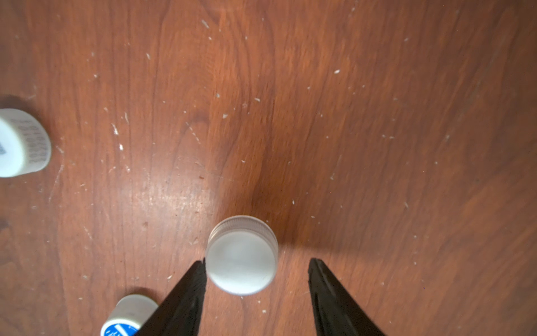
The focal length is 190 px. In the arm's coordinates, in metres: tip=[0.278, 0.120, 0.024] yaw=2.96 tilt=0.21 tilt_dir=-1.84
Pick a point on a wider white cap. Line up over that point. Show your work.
Wider white cap: at (242, 255)
Going straight down, the gripper lands at: (260, 272)
Offset right in the image: about -0.009 m
Offset up in the image: about 0.010 m
Image right, in the arm's axes = (cos(yaw), sin(yaw)) = (cos(2.96), sin(2.96)) = (-0.984, 0.181)
Image up, in the arm's axes = (-sin(yaw), cos(yaw)) = (-0.181, -0.984)
Move = offset right * image right + offset up * image up = -0.009 * (-0.984, 0.181) + 0.010 * (-0.181, -0.984) = (0.007, -0.011) m
Target = tip + move = (0.278, 0.120) + (0.007, -0.011) = (0.285, 0.109) m
Distance to move = sqrt(0.007^2 + (-0.011)^2) = 0.013 m
Lined up already (within 0.02 m)? 0.013 < 0.02, so yes
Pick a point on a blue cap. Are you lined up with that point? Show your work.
Blue cap: at (128, 314)
Going straight down, the gripper lands at: (260, 272)
Offset right in the image: about -0.077 m
Offset up in the image: about -0.038 m
Image right, in the arm's axes = (cos(yaw), sin(yaw)) = (cos(2.96), sin(2.96)) = (-0.984, 0.181)
Image up, in the arm's axes = (-sin(yaw), cos(yaw)) = (-0.181, -0.984)
Move = offset right * image right + offset up * image up = -0.077 * (-0.984, 0.181) + (-0.038) * (-0.181, -0.984) = (0.083, 0.023) m
Target = tip + move = (0.278, 0.120) + (0.083, 0.023) = (0.361, 0.143) m
Distance to move = sqrt(0.083^2 + 0.023^2) = 0.086 m
Lined up (within 0.02 m)? 0.086 >= 0.02, so no
